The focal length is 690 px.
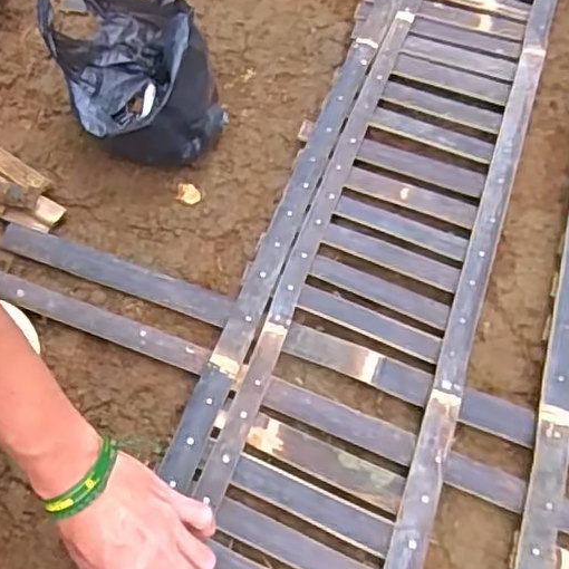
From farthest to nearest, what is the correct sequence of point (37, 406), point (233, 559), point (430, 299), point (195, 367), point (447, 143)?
point (447, 143) → point (430, 299) → point (195, 367) → point (233, 559) → point (37, 406)

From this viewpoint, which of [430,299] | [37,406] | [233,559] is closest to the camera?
[37,406]

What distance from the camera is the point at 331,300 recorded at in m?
0.689

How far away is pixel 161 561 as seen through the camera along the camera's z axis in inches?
19.40

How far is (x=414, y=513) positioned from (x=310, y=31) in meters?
0.575

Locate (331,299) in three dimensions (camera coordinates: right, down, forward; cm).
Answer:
(4.3, 1.3, 69.0)

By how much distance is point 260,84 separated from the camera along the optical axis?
0.834 m

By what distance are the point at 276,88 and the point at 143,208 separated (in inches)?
9.43

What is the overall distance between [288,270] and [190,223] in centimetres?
12.1

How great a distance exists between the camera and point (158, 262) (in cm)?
69.1

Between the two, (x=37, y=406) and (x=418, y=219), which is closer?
(x=37, y=406)

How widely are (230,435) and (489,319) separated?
0.288 metres

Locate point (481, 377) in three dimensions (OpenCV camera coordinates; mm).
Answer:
(179, 83, 698)

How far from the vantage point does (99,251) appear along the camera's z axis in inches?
26.82

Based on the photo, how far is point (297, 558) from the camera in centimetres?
58.3

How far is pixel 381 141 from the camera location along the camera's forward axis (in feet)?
2.582

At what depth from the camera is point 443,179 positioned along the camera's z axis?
770 mm

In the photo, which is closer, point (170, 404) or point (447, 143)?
point (170, 404)

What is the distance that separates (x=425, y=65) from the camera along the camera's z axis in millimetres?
843

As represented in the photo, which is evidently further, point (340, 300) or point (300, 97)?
point (300, 97)

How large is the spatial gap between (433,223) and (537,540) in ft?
0.982

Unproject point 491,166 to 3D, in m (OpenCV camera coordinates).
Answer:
(0.216, -0.128, 0.771)

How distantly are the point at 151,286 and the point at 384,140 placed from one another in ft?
1.035
